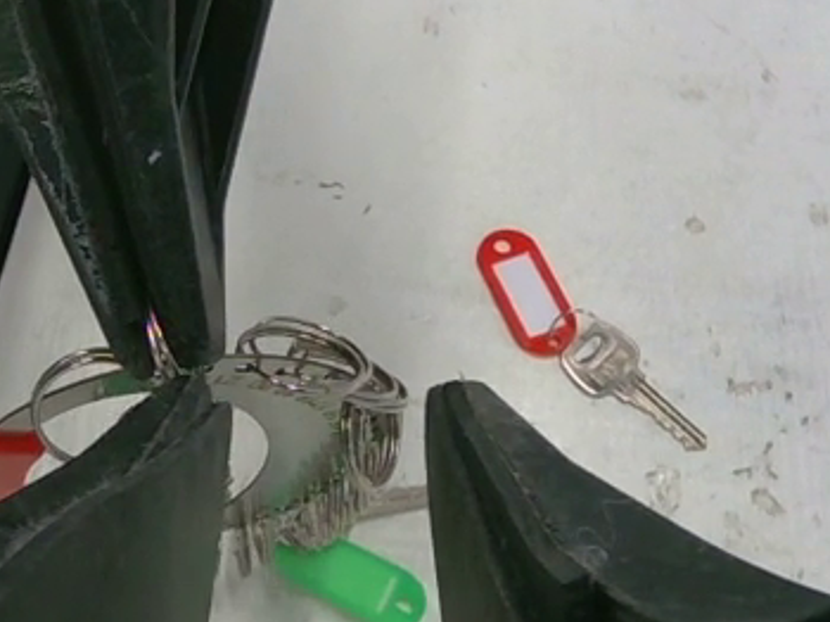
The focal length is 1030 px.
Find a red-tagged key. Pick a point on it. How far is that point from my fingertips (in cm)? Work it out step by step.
Where the fingertips would meet: at (322, 405), depth ≈ 14.9 cm
Red-tagged key: at (515, 269), depth ≈ 35.8 cm
Forward = object depth - fingertip depth = 35.8 - 14.9 = 20.9 cm
Right of the fingertips ≈ 6.3 cm
Down from the fingertips ≈ -2.1 cm
Total distance = √(forward² + right² + down²) = √(20.9² + 6.3² + (-2.1)²) = 21.9 cm
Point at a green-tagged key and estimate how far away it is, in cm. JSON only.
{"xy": [340, 575], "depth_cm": 29.9}
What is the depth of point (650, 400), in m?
0.338
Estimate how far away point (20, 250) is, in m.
0.361
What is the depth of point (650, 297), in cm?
35.5
